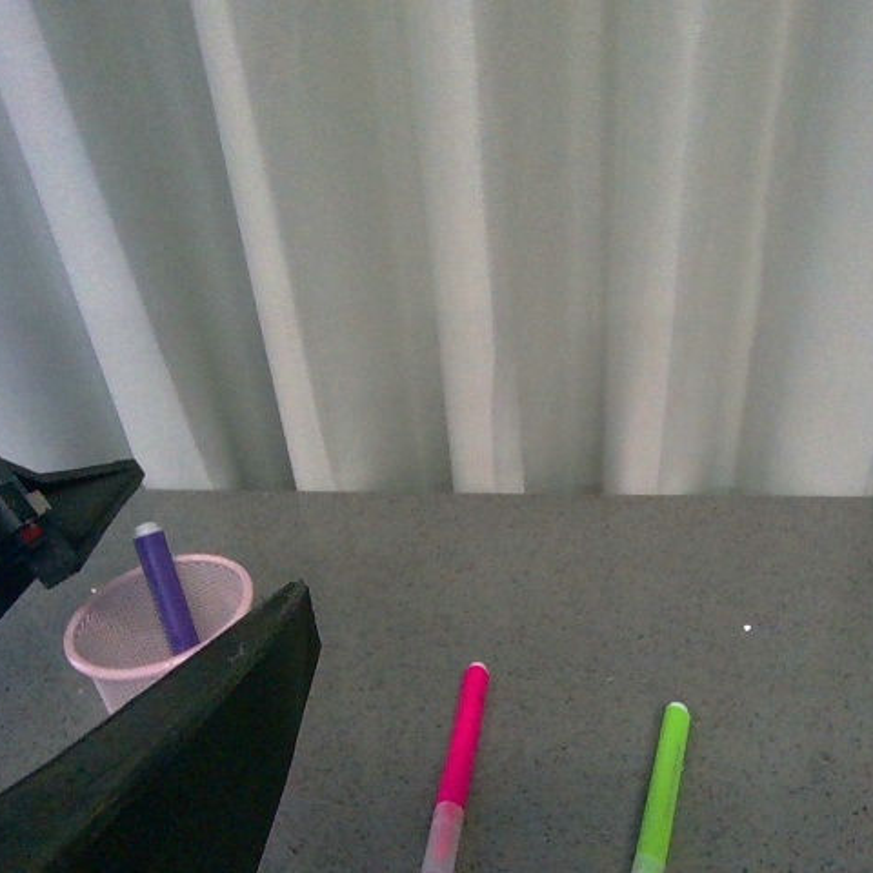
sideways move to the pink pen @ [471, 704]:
50 millimeters left.
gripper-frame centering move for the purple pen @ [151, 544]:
216 millimeters left / 167 millimeters down.
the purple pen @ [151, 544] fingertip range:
356 millimeters.
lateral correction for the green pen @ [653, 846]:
Right.
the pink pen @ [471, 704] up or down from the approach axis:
Down.
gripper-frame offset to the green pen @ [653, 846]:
46 millimeters right / 276 millimeters down / 130 millimeters forward.
